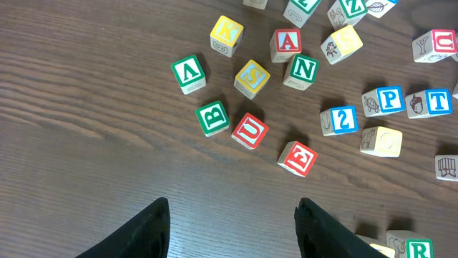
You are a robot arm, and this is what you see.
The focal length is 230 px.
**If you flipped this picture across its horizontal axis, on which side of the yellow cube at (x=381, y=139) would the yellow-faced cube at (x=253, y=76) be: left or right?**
left

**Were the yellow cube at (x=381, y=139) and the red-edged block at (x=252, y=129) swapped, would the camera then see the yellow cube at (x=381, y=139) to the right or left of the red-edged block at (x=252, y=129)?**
left

